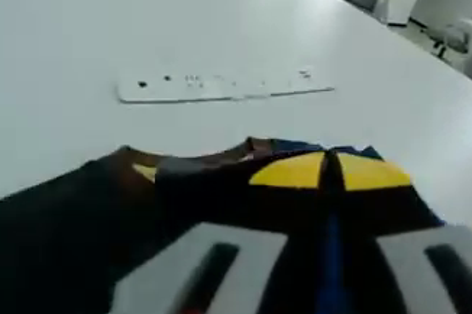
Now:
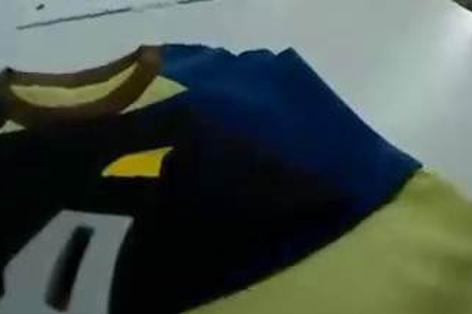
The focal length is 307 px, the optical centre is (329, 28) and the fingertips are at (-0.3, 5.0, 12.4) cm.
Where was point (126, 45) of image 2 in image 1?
[235, 136]
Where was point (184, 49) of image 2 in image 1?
[290, 145]
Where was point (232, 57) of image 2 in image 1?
[326, 152]
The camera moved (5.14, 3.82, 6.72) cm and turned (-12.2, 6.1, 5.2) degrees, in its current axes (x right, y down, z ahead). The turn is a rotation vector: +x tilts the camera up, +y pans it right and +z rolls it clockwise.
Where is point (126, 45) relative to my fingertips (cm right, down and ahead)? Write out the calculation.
In image 1: (235, 136)
Lens distortion: too large to triangulate
Estimated depth ≈ 21.0 cm
Right of the camera ≈ -16.5 cm
Down from the camera ≈ 1.4 cm
From the fingertips = (right, down, depth) - fingertips = (-16.5, 1.4, 21.0) - (-0.3, 5.0, 12.4) = (-16.2, -3.6, 8.6) cm
If I closed now, would that point be between the fingertips? no
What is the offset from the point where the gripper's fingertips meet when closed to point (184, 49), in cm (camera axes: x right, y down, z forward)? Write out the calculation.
In image 1: (290, 145)
Lens distortion: too large to triangulate
Estimated depth ≈ 22.2 cm
Right of the camera ≈ -11.4 cm
Down from the camera ≈ 1.7 cm
From the fingertips = (right, down, depth) - fingertips = (-11.4, 1.7, 22.2) - (-0.3, 5.0, 12.4) = (-11.1, -3.3, 9.8) cm
If I closed now, would that point be between the fingertips? no
